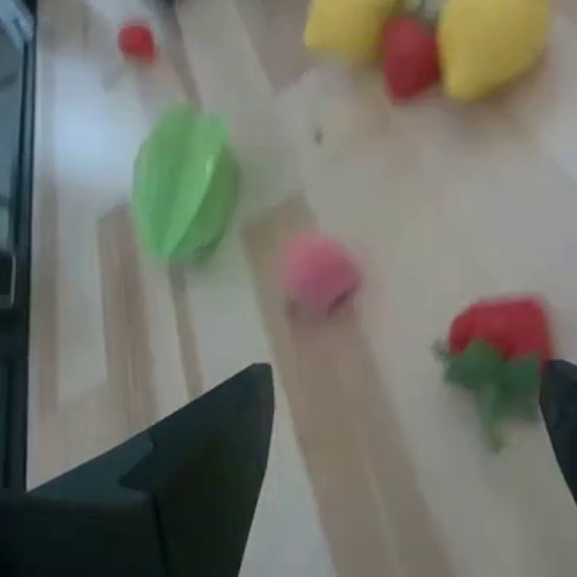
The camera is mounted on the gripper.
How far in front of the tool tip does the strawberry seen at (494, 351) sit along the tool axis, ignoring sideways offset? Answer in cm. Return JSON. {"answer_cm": 3.7}
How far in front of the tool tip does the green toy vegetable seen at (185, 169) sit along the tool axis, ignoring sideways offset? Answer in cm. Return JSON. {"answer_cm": 15.0}
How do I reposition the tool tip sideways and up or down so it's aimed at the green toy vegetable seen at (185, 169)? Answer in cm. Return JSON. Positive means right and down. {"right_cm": -9.2, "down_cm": -2.4}
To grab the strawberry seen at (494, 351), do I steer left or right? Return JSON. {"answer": "right"}
